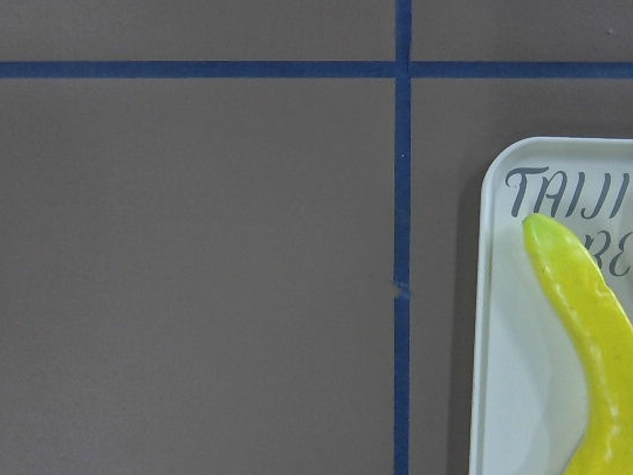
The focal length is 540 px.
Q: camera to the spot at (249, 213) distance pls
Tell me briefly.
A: Approximately 34.2 cm.
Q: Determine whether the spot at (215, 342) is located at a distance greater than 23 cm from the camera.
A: yes
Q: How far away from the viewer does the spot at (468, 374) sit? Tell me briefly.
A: The spot at (468, 374) sits about 34.6 cm away.
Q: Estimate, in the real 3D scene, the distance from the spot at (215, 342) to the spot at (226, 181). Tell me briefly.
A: ~10.2 cm
